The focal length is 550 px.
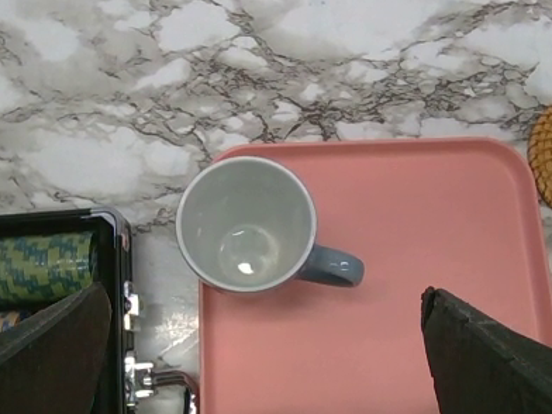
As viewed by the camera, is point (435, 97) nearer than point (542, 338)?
No

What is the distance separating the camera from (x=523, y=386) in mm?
85

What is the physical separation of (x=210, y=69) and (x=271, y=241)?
0.442 ft

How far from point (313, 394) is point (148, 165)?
184 mm

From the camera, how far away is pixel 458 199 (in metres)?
0.366

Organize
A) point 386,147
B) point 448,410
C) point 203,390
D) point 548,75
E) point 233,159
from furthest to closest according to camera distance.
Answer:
point 548,75 > point 386,147 > point 203,390 > point 233,159 > point 448,410

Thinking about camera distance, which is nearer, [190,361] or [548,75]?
[190,361]

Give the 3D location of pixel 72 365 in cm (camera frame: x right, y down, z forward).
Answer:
(-4.6, 3.6, 12.3)

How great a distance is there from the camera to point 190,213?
0.924 feet

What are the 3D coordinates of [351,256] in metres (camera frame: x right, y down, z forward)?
(0.040, 0.026, 0.288)

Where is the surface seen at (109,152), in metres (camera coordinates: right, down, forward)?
(-0.113, -0.036, 0.377)

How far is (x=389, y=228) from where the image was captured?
1.180 feet

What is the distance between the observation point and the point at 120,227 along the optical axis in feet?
1.070

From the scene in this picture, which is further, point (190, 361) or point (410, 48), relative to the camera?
point (410, 48)

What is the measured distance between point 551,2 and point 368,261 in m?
0.248

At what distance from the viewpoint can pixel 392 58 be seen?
40.0 cm

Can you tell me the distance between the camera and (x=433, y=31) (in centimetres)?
40.6

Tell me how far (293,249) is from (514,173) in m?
0.171

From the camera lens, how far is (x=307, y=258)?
0.869 feet

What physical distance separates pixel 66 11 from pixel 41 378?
0.364 m

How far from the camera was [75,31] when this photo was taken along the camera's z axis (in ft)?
1.326

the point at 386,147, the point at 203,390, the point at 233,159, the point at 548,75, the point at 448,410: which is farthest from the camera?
the point at 548,75

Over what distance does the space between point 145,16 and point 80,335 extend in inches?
12.99
